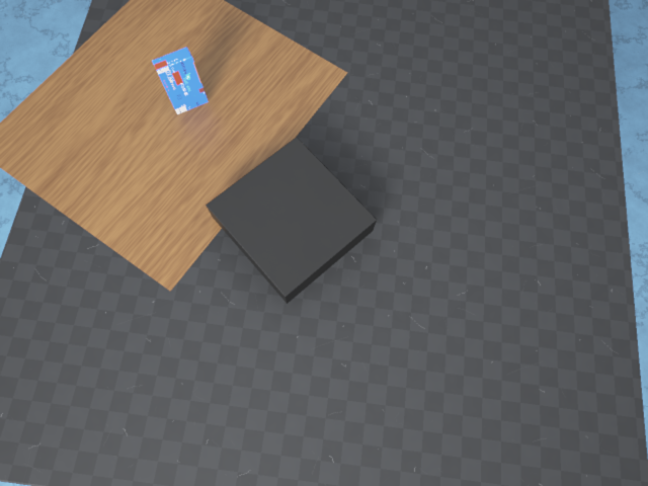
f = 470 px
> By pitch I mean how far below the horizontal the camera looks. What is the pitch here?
approximately 72°
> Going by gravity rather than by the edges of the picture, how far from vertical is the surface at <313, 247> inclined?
approximately 90°
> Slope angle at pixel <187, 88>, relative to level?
approximately 90°
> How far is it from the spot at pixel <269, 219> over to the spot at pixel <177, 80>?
approximately 18.1 centimeters
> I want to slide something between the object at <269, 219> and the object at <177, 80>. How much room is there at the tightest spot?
approximately 11.9 centimeters
